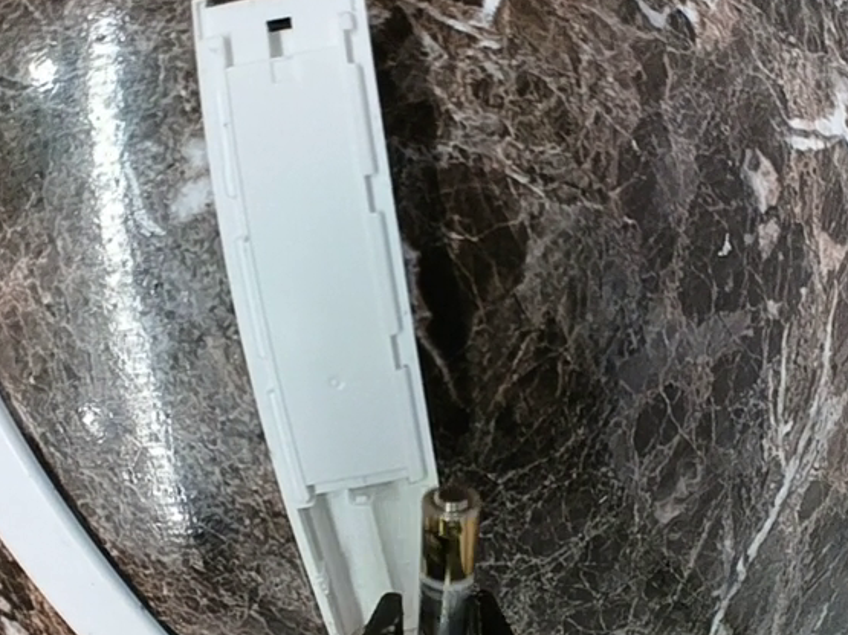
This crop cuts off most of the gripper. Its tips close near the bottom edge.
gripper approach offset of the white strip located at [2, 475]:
11 millimetres.
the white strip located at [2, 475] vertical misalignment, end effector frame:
Up by 17 millimetres.
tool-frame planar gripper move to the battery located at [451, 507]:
Right by 2 millimetres and up by 31 millimetres.
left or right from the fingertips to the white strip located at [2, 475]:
Left.
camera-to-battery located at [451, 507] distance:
79 millimetres.
